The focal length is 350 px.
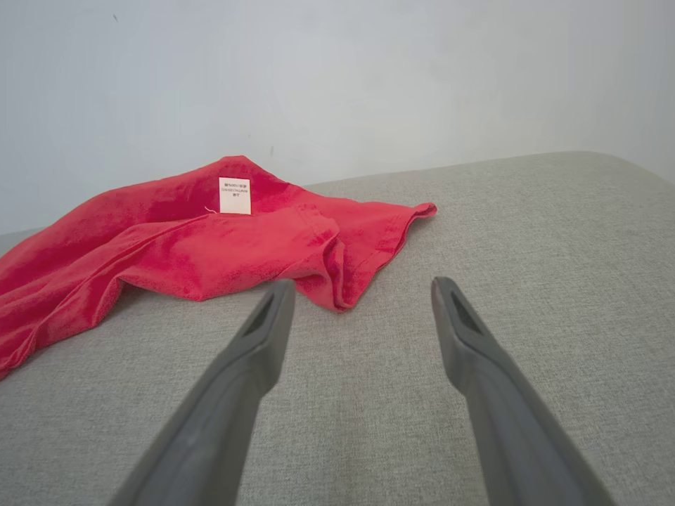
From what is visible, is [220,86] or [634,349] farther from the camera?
[220,86]

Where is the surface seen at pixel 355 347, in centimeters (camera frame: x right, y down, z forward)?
(1.0, 5.6, 20.2)

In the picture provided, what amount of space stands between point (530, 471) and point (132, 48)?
2.352 feet

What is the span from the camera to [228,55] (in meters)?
0.553

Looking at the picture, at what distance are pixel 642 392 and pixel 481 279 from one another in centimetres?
10.6

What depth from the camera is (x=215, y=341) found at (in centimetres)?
22.4

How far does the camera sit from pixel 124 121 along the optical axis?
626 mm

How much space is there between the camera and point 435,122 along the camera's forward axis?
1.912 ft

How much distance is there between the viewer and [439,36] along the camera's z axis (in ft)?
1.677

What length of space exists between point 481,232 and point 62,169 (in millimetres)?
775

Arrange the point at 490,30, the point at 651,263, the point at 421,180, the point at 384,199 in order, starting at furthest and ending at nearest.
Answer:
the point at 490,30 → the point at 421,180 → the point at 384,199 → the point at 651,263

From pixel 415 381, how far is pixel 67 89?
0.738 meters

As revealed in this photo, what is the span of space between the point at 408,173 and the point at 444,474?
1.101 ft

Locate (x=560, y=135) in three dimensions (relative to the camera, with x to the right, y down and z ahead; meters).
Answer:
(0.400, -0.212, 0.573)

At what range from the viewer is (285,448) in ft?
0.547

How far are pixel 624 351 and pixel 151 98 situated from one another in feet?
2.329

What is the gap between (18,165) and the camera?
68.7 centimetres

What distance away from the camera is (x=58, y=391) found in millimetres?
218

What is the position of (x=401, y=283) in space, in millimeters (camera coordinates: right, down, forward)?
(45, 22, 237)

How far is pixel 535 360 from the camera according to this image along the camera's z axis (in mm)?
175

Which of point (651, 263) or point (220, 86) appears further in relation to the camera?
point (220, 86)

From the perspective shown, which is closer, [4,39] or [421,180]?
[421,180]

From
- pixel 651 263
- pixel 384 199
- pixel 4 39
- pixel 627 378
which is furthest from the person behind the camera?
pixel 4 39
